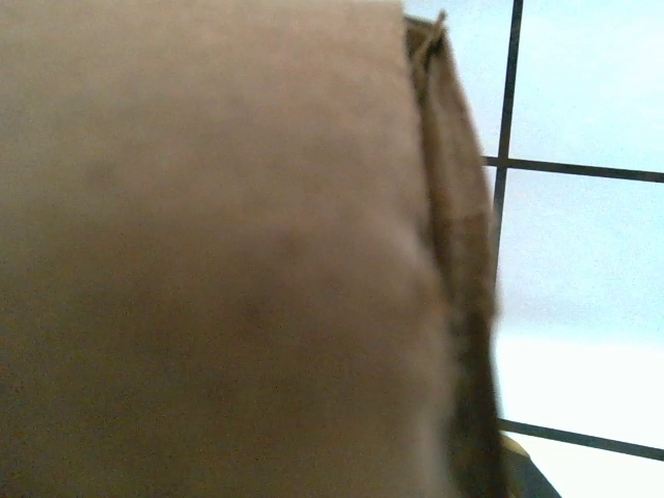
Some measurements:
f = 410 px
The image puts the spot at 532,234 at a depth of 0.158 metres.
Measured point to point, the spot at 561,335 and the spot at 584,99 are 0.094 metres apart.
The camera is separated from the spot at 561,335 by 0.151 metres.
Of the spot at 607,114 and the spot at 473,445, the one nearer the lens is the spot at 473,445.
